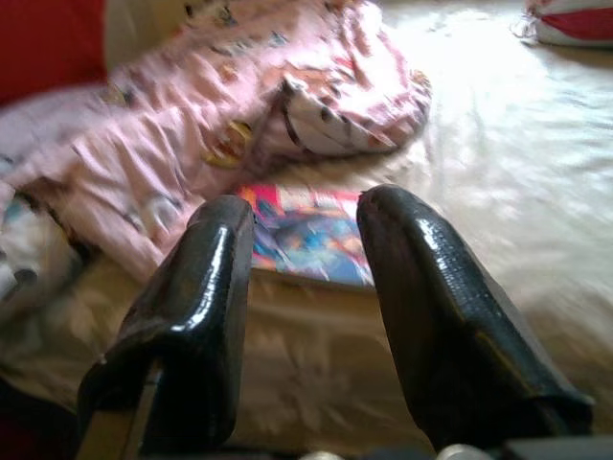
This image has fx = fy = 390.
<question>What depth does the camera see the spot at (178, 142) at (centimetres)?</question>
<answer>50 centimetres</answer>
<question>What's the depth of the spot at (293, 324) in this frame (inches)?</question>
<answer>15 inches</answer>
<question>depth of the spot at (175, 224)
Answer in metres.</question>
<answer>0.44 metres</answer>
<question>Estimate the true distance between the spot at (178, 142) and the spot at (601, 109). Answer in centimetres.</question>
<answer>66 centimetres</answer>
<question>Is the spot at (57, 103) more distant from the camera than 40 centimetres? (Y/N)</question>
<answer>Y</answer>
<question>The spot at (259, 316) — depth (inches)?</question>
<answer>15 inches</answer>
